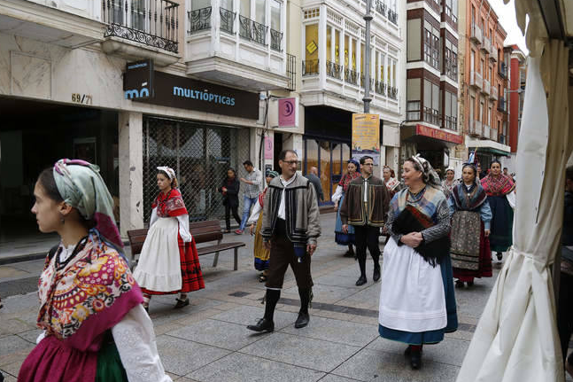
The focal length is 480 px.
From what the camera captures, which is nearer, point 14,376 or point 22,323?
point 14,376

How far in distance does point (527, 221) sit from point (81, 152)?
550 inches

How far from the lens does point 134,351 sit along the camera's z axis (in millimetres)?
1947

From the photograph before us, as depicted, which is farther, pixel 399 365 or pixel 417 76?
pixel 417 76

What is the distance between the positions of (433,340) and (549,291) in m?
1.45

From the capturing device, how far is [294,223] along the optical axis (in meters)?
5.32

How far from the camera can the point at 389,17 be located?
24.2 metres

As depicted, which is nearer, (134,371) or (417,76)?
(134,371)

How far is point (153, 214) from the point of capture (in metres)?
6.38

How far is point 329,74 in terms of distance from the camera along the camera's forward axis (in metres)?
19.1

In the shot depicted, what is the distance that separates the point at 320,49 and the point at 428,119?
12.1 meters

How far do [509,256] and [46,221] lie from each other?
9.27 feet

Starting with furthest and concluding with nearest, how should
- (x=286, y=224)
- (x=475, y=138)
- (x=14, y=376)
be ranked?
(x=475, y=138)
(x=286, y=224)
(x=14, y=376)

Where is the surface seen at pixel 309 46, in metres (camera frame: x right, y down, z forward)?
(0.90, -5.60, 18.90)

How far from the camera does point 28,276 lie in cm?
843

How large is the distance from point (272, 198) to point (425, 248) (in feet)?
6.19

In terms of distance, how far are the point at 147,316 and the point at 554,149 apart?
2576 millimetres

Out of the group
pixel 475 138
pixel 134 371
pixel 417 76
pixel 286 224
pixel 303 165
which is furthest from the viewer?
pixel 475 138

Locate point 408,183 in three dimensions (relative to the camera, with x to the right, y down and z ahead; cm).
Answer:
(117, -7, 459)

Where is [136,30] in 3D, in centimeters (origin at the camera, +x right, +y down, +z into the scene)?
(-364, -390, 1205)

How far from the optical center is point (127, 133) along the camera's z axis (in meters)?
12.6

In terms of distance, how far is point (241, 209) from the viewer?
1718cm

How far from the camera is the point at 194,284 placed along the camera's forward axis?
6.32 m
